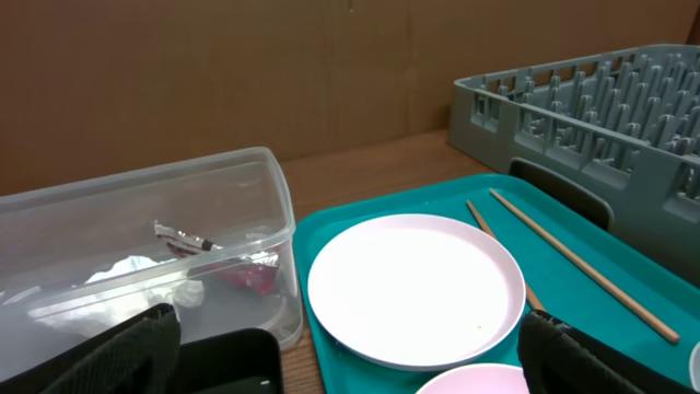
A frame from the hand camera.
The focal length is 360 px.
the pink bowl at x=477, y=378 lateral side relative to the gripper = right
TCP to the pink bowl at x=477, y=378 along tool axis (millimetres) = 66
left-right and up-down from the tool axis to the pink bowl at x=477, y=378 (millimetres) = 73 right, then 110 down
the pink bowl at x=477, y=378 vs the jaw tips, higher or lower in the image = lower
